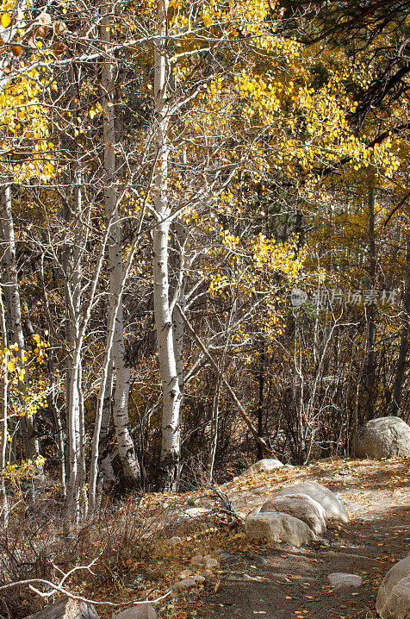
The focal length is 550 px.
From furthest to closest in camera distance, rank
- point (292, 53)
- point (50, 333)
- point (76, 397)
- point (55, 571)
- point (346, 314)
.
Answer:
point (346, 314) > point (50, 333) > point (292, 53) > point (76, 397) > point (55, 571)

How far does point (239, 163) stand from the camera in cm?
694

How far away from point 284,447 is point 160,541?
256 inches

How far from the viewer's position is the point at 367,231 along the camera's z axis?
12.2m

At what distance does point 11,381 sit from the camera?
18.9ft

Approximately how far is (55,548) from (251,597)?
148 centimetres

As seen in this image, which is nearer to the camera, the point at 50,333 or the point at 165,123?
the point at 165,123

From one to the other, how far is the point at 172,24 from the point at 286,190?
10.6ft

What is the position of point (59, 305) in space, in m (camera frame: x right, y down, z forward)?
(-2.96, -0.08, 11.22)

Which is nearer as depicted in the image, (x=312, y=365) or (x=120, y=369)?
(x=120, y=369)

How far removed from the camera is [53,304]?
11.2 meters

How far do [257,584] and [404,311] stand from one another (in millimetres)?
6951

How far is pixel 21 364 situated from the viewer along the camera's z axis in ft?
22.4

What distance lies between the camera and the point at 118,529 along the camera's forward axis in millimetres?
4597

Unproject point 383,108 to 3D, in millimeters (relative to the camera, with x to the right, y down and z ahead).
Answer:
(2862, -3222, 8809)

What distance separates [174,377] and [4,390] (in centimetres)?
258

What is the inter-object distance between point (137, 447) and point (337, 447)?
3768mm

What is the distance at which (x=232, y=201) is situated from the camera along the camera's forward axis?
27.9 ft

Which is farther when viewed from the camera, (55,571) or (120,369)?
(120,369)

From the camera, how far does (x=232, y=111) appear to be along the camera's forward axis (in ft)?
26.9

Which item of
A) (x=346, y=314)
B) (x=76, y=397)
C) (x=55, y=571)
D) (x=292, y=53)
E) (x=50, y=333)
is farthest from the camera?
(x=346, y=314)

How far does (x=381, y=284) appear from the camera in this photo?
1109 centimetres

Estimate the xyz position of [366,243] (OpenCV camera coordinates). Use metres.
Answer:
(3.57, -1.46, 12.23)
